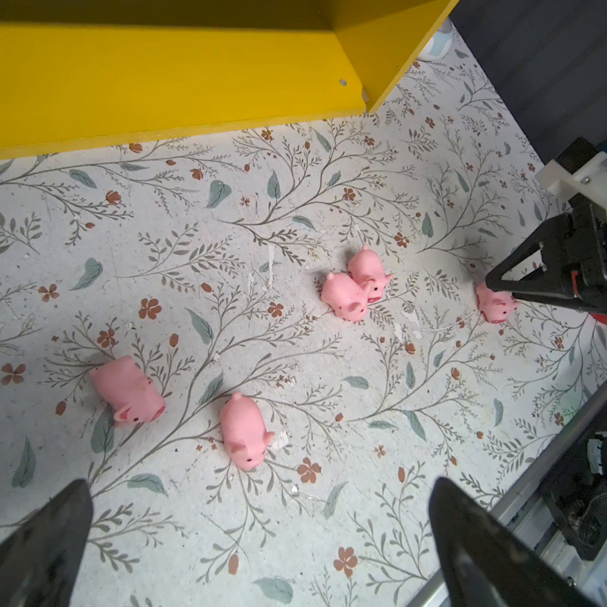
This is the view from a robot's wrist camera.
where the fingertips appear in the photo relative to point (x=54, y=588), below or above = Above.
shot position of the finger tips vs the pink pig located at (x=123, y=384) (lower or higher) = Lower.
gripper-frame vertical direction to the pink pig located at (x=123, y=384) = Down.
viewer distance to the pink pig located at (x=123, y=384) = 211 mm.
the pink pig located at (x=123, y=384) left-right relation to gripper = Left.
